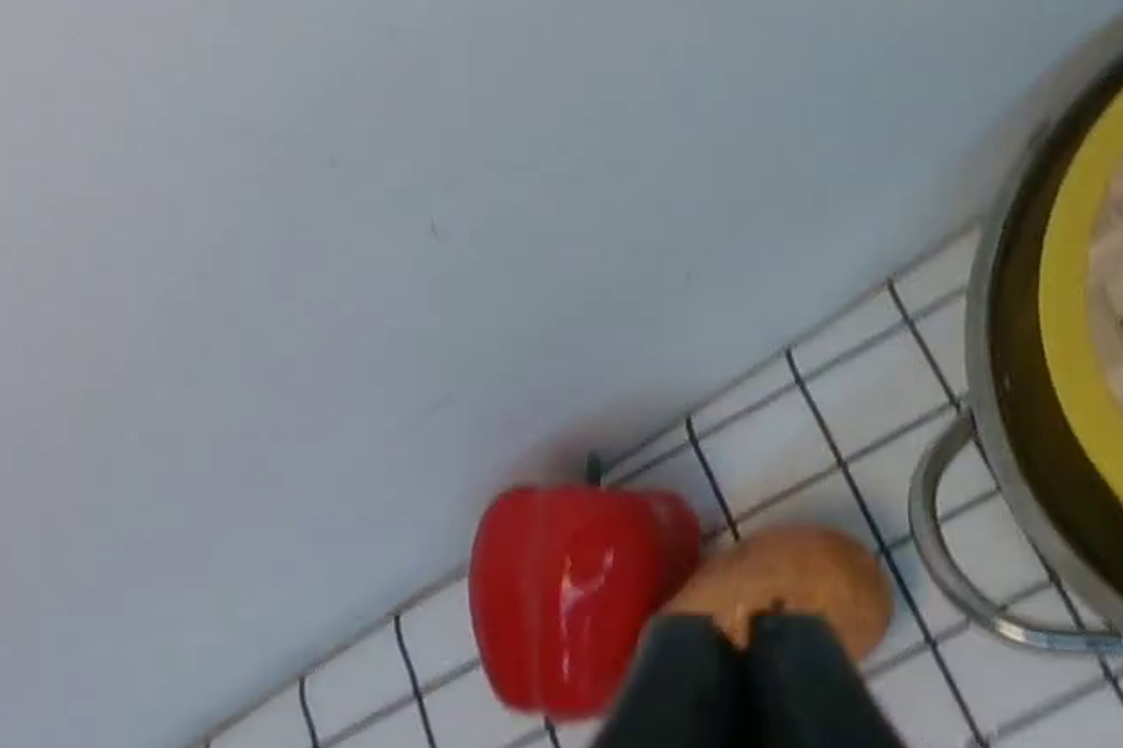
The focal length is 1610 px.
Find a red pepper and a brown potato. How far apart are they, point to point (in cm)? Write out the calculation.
Red pepper: pixel (566, 593), depth ≈ 54.5 cm
Brown potato: pixel (808, 577), depth ≈ 51.5 cm
Difference in the image plane ≈ 8.0 cm
Depth difference = 54.5 - 51.5 = 3.0 cm
Straight-line distance = √(difference in the image plane² + depth difference²) = √(8.0² + 3.0²) = 8.5 cm
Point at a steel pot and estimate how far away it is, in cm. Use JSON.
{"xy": [1005, 389], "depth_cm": 50.7}
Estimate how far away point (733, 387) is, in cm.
62.2
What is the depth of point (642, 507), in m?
0.548
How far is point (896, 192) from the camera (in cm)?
56.5
